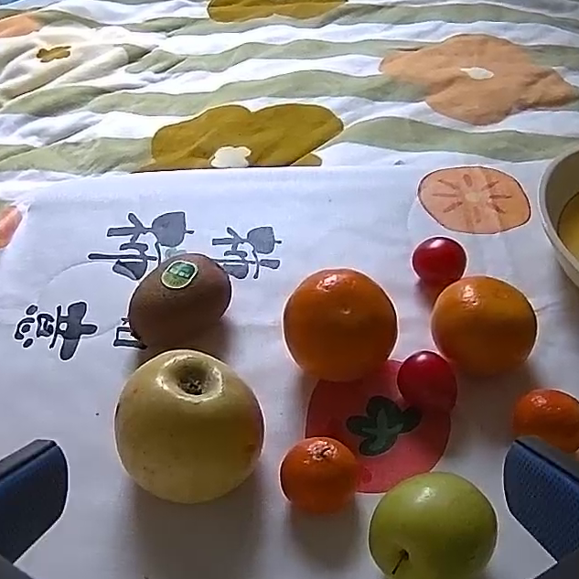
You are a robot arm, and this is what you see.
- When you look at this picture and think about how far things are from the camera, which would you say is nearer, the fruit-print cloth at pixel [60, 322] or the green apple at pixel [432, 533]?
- the green apple
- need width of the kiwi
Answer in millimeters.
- 45 millimeters
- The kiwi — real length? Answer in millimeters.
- 64 millimeters
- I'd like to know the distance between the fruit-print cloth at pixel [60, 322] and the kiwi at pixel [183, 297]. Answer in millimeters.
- 93 millimeters
